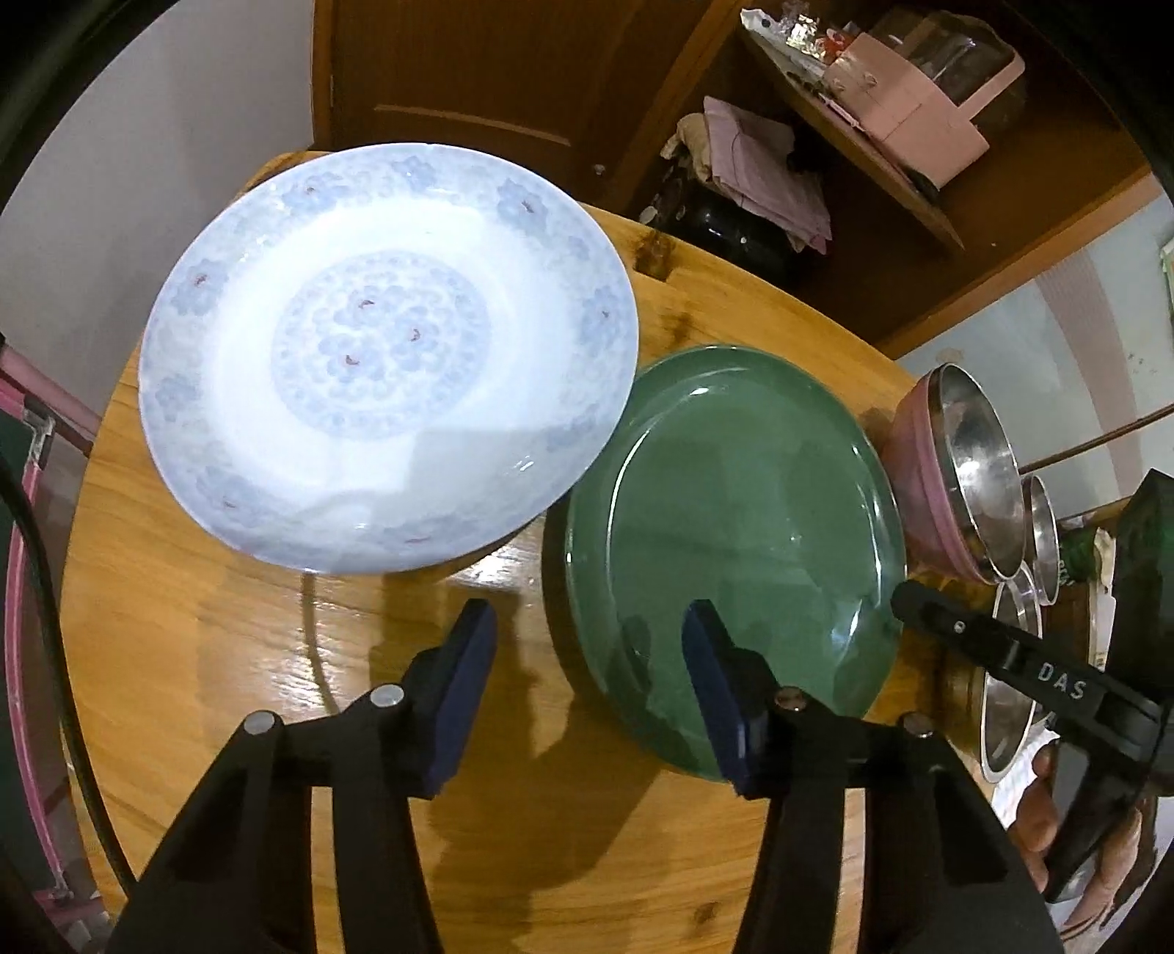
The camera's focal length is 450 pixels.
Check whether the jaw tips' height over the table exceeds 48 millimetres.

nope

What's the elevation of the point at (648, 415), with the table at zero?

approx. 16 millimetres

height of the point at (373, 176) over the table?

approx. 23 millimetres

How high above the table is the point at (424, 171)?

approx. 24 millimetres

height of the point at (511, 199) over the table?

approx. 24 millimetres

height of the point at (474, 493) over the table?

approx. 19 millimetres

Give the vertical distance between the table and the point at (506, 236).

approx. 15 millimetres

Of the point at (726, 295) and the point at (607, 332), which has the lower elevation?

the point at (726, 295)

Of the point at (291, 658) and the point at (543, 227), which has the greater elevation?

the point at (543, 227)

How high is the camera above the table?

approx. 150 millimetres

